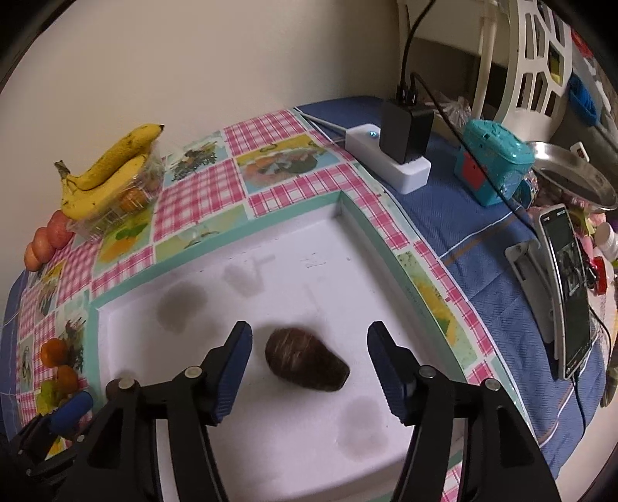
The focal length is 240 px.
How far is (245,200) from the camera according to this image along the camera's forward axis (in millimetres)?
242

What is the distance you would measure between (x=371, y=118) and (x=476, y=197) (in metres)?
0.227

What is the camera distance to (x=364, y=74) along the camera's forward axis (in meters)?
0.370

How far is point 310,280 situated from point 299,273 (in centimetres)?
1.1

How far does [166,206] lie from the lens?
268mm

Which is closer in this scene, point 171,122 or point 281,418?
point 281,418

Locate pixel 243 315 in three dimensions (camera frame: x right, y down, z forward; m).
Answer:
(-0.051, 0.040, 0.181)

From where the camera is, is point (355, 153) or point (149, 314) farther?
point (355, 153)

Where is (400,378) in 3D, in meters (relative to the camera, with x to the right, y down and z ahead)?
(0.030, 0.037, 0.068)

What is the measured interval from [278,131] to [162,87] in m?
0.234

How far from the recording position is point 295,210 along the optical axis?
0.201 meters

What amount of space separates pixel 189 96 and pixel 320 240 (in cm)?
36.3

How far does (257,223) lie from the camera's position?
0.647ft

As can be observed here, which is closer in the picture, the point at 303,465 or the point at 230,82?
the point at 303,465

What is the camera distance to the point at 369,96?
16.09 inches

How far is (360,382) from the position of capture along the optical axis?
0.145 metres

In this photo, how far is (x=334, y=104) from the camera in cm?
38.4
